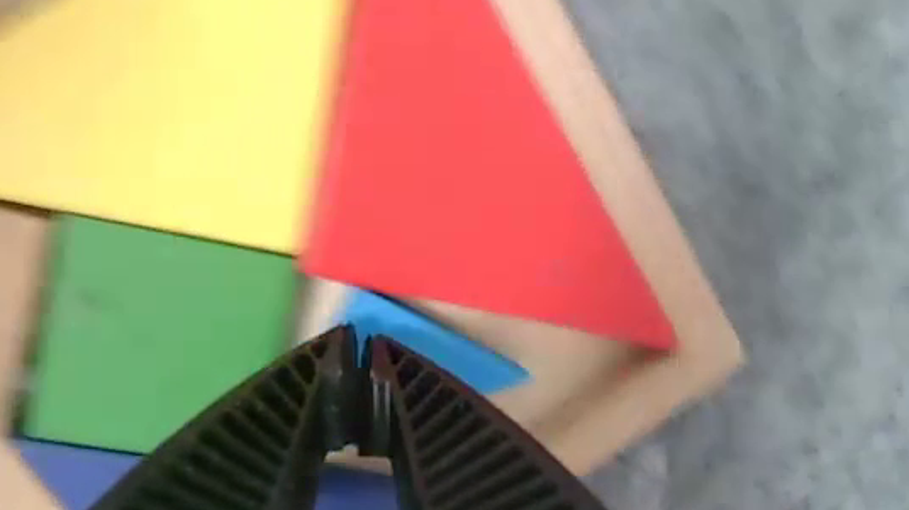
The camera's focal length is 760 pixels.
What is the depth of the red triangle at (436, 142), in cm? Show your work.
True size ≈ 4.2 cm
Opposite edges: (314, 209), (538, 87)
Size in the image = √((538 - 314)² + (209 - 87)²) = 255 px
Distance from the camera = focal length × true size / size in the image = 760 × 4.2 / 255 = 12.5 cm
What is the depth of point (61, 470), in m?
0.121
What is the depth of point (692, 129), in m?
0.142
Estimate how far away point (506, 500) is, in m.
0.090
